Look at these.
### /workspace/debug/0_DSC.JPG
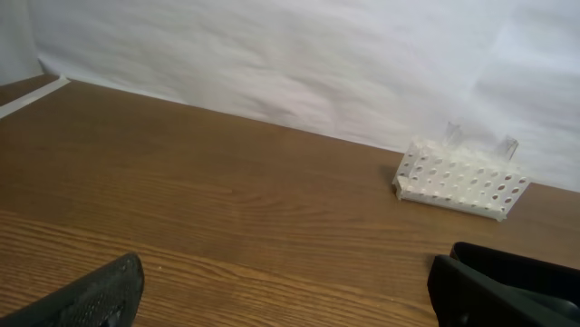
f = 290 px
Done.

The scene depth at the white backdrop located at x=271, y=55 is 57 cm.
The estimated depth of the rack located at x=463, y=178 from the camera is 44 cm.
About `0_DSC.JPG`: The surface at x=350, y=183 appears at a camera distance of 49 cm.
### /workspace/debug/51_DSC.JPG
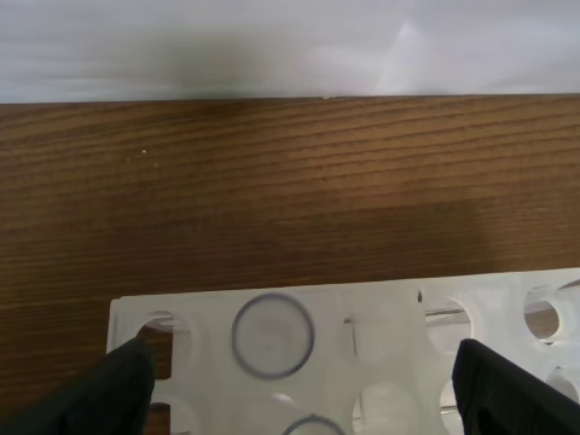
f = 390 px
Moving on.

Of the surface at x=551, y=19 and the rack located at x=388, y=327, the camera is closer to the rack located at x=388, y=327.
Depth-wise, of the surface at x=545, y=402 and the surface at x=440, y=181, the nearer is the surface at x=545, y=402.
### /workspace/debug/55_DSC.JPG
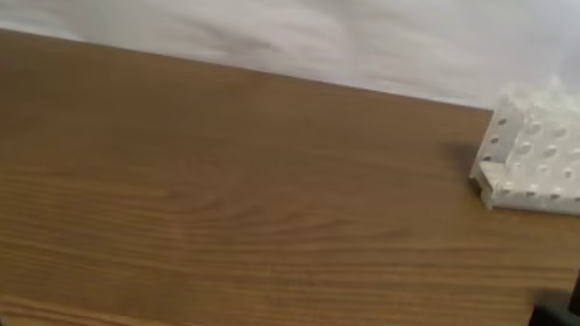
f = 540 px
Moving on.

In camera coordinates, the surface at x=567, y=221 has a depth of 47 cm.
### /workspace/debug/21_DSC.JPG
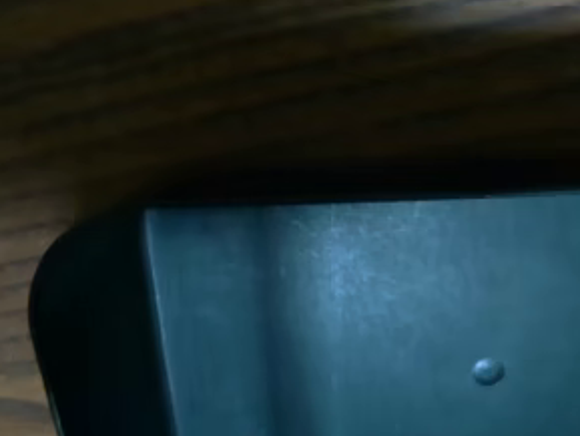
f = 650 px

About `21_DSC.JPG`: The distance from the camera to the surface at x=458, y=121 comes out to 14 cm.
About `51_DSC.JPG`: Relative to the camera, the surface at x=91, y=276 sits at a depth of 21 cm.
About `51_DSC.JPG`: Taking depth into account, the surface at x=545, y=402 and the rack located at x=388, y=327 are 6 cm apart.
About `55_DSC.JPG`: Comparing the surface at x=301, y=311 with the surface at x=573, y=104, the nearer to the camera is the surface at x=301, y=311.
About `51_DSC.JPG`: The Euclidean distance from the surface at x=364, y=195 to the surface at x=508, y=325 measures 13 cm.
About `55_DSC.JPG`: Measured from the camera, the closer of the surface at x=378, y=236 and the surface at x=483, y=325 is the surface at x=483, y=325.
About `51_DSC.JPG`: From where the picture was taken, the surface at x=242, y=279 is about 21 cm away.
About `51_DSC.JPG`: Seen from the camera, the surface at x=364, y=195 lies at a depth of 24 cm.
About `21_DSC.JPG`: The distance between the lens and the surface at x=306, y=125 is 14 cm.
